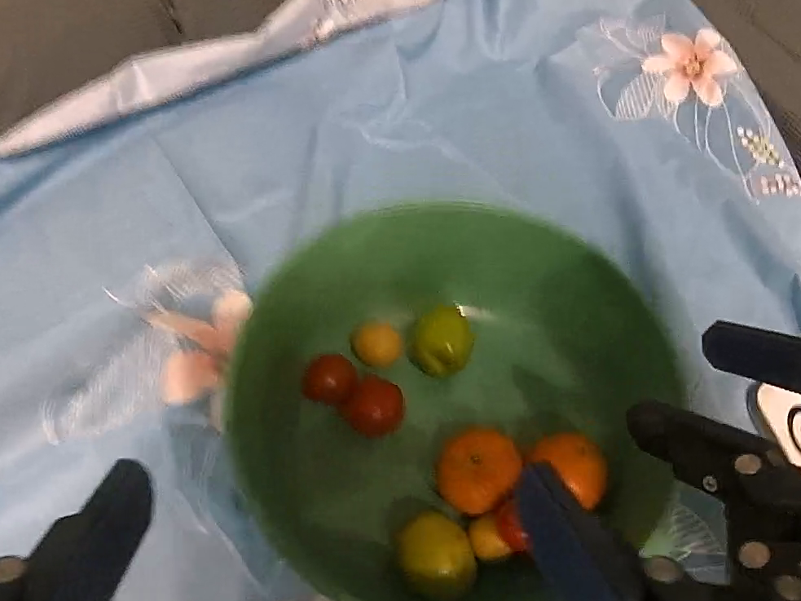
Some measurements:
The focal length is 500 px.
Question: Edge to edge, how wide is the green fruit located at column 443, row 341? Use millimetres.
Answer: ~37 mm.

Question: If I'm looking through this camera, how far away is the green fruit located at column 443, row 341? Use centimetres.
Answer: ~26.1 cm.

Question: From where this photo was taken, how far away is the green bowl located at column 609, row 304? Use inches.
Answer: ~9.1 in.

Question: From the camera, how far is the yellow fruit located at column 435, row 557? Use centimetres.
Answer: ~20.1 cm.

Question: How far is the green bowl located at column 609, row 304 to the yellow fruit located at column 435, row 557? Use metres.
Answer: ~0.151 m.

